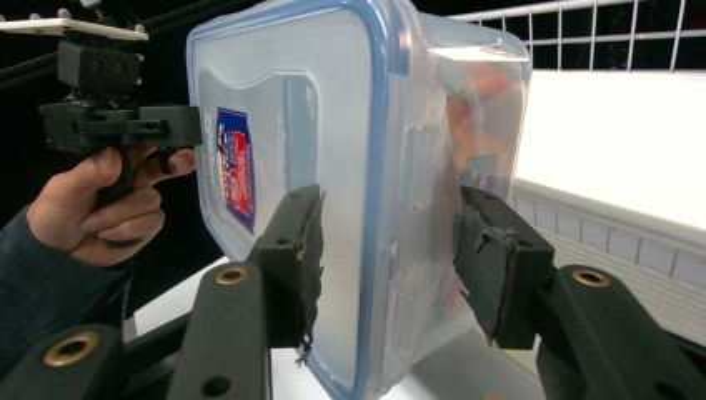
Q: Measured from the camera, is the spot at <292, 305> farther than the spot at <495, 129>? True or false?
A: False.
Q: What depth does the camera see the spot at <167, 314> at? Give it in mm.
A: 512 millimetres.
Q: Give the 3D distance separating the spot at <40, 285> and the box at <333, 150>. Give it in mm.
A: 312 millimetres.
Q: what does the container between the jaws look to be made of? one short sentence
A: It looks like clear plastic.
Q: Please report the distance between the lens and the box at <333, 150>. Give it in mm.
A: 95 millimetres.
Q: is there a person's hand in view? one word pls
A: Yes
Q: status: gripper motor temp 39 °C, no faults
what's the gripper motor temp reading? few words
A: 39 °C
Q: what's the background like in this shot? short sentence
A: There's a dark backdrop with white wire racking and a bright white surface on the right.
